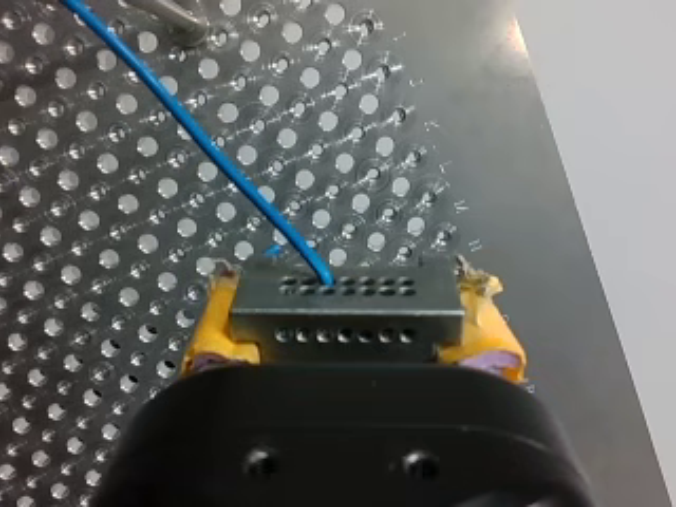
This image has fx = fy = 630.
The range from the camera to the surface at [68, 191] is 326 millimeters.
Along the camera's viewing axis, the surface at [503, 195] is 328 millimeters out.
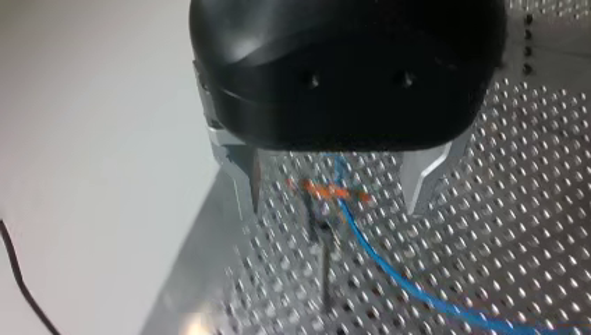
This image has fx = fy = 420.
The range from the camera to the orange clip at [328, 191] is 402 millimeters.
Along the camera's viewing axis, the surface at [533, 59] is 493 millimeters out.
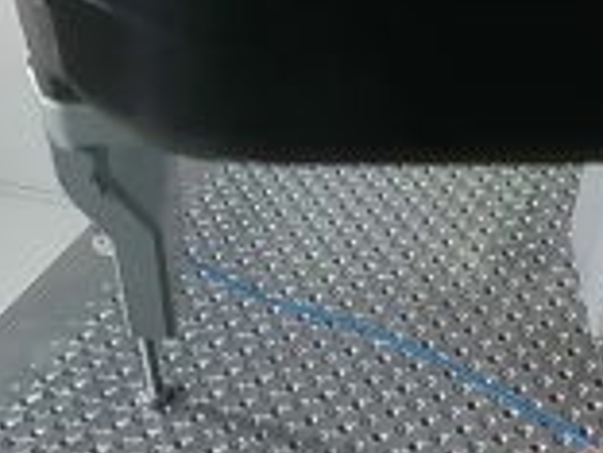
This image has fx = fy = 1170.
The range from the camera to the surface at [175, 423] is 642 millimeters.
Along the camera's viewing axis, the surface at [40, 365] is 691 millimeters out.
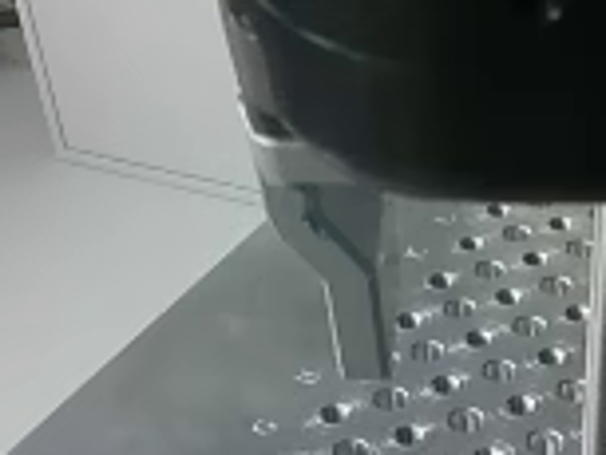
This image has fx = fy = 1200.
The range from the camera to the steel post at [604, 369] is 221 millimeters.
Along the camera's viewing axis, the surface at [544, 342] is 303 millimeters out.
